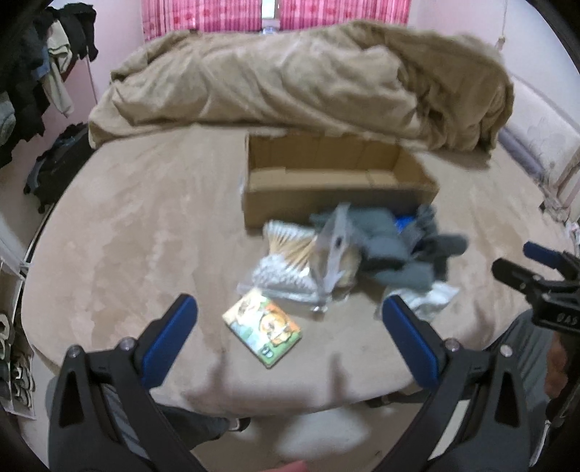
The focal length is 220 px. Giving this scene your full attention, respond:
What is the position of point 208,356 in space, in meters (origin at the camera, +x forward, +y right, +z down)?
(0.183, -0.077, 0.118)

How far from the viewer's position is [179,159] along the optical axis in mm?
358

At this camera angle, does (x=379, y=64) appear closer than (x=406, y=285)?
No

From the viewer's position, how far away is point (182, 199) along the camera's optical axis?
29.4cm

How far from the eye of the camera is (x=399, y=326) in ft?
0.29

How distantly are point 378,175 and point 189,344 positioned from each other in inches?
14.45

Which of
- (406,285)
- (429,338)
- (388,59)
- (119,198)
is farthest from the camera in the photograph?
(388,59)

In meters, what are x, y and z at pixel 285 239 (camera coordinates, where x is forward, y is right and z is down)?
(0.231, -0.003, 0.005)

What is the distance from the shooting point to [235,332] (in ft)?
0.62

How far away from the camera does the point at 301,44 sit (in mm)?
440

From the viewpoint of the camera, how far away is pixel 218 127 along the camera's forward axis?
436 mm

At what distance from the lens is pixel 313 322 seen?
0.21 m

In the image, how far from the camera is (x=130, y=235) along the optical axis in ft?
0.82

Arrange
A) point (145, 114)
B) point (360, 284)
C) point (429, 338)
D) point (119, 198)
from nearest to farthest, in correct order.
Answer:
point (429, 338) → point (360, 284) → point (119, 198) → point (145, 114)

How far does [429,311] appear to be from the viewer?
19.8cm

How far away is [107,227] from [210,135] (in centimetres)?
27.5

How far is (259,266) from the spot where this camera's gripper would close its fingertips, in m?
0.09

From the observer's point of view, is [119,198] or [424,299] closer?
[424,299]

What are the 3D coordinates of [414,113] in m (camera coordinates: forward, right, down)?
(0.413, 0.305, -0.293)

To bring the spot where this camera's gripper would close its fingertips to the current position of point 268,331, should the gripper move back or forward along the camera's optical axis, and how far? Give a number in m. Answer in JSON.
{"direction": "forward", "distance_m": 0.054}

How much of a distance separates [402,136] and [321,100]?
0.21 m

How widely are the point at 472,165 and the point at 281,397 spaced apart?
735 mm

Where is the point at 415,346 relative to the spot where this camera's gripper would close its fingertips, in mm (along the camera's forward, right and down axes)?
(-59, 52, 11)

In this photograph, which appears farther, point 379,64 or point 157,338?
point 379,64

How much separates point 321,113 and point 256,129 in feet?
0.46

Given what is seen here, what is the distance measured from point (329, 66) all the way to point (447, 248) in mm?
411

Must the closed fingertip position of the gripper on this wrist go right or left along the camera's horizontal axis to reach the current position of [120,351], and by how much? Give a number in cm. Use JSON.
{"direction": "left", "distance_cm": 6.4}
